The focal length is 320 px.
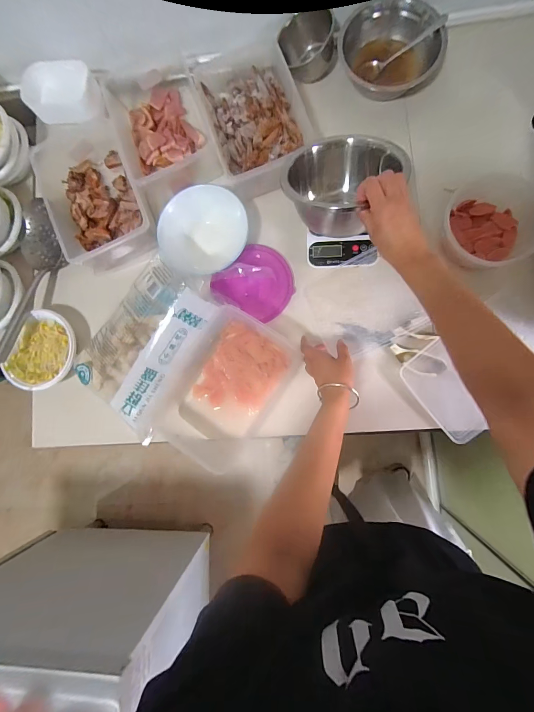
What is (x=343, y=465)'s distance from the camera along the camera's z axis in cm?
134.4

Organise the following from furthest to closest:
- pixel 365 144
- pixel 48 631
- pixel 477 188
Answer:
pixel 48 631 → pixel 477 188 → pixel 365 144

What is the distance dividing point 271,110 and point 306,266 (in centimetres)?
32.0

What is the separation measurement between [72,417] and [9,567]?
3.068 feet

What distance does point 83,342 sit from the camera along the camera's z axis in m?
0.657

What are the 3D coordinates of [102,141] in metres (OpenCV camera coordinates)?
(-0.345, -0.449, 0.679)

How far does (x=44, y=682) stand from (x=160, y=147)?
1095 millimetres

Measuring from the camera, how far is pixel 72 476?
1504mm

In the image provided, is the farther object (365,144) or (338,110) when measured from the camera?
(338,110)

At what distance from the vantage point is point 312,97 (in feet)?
2.251

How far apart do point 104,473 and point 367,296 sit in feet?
4.969

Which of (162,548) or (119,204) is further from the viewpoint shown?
(162,548)

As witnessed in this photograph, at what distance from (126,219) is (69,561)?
1478 millimetres

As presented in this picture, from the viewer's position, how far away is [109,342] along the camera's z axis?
0.591 meters

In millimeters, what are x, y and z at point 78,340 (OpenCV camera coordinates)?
(-379, -30, 651)

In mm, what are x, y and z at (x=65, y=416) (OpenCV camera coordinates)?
(-467, 141, 750)

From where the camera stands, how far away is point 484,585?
0.951 feet

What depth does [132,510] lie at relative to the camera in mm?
1447

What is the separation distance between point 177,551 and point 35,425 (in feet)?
4.296

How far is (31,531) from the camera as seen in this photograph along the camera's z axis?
4.535 ft

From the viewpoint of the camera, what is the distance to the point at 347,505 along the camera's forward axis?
528 millimetres

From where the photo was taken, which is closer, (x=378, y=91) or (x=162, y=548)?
(x=378, y=91)

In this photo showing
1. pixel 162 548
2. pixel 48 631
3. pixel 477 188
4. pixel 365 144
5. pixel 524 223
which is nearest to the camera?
pixel 365 144
